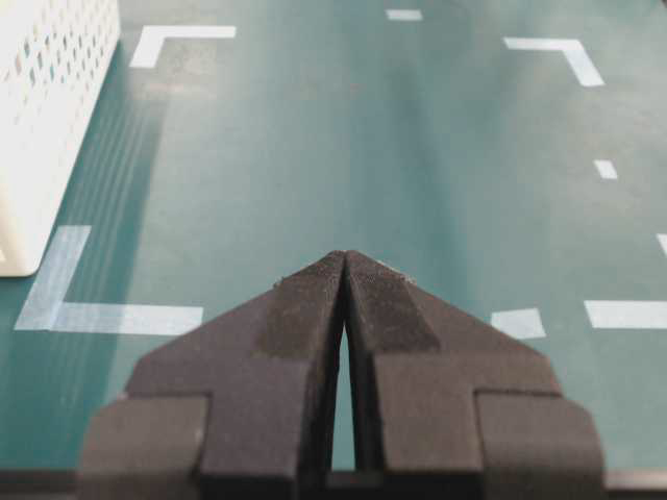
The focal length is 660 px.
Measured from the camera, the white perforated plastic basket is 0.36 meters away.
